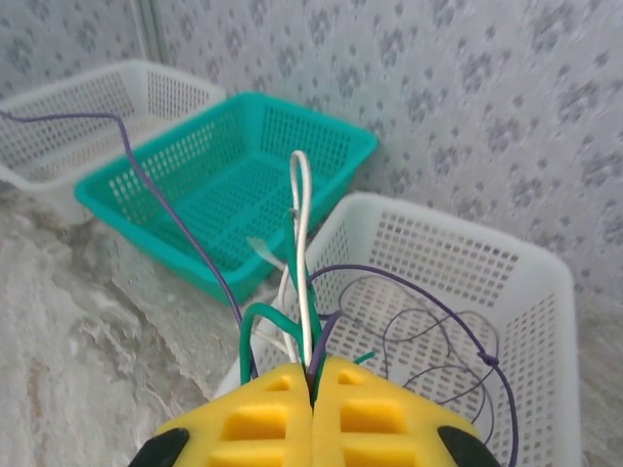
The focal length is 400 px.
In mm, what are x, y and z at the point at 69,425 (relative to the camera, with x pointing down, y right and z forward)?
(188, -237, 384)

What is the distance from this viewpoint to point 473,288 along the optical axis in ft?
1.621

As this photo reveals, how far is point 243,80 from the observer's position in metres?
0.716

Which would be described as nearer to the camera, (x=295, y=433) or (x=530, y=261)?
(x=295, y=433)

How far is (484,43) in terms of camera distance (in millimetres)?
465

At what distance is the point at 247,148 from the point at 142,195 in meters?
0.219

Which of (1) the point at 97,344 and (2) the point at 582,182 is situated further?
(2) the point at 582,182

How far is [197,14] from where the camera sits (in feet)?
2.270

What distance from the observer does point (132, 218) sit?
550 millimetres

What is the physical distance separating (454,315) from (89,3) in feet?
2.481

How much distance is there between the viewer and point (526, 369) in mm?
395

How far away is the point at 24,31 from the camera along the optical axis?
60.3cm

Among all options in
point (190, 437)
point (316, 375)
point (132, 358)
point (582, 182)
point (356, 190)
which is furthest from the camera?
point (356, 190)

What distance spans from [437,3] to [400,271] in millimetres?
328

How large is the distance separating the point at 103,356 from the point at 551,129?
579 millimetres

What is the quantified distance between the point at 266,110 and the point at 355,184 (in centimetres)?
19.8

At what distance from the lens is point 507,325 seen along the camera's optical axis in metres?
0.472

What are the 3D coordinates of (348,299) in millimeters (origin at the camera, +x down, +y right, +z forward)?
(83, 46, 503)

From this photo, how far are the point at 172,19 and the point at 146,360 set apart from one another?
2.036 ft

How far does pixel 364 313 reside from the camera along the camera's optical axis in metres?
0.490

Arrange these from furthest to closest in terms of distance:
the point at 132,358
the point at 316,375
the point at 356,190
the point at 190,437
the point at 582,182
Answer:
1. the point at 356,190
2. the point at 582,182
3. the point at 132,358
4. the point at 316,375
5. the point at 190,437

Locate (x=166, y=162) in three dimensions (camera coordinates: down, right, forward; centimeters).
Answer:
(-10.2, -21.1, 57.5)

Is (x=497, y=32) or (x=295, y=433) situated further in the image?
(x=497, y=32)
